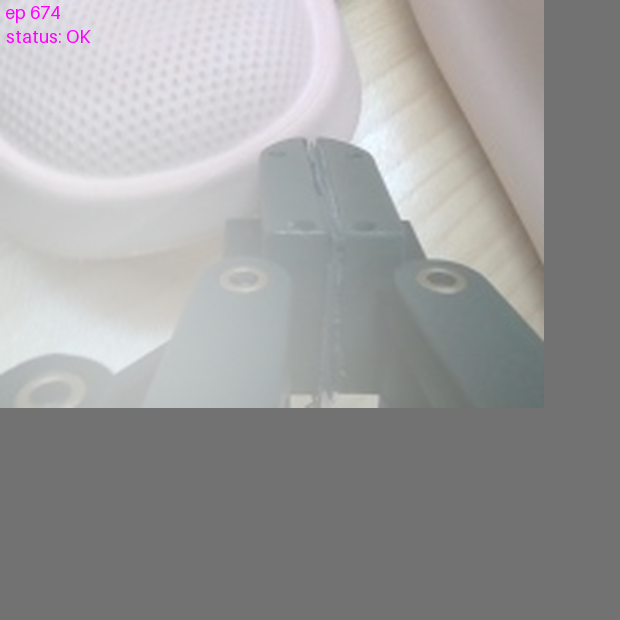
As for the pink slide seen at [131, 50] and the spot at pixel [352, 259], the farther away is the pink slide seen at [131, 50].
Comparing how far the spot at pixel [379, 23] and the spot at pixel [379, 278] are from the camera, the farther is the spot at pixel [379, 23].
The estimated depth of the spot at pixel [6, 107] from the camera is four inches.
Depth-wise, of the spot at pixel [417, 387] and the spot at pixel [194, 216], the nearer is the spot at pixel [417, 387].
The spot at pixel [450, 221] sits six inches from the camera.
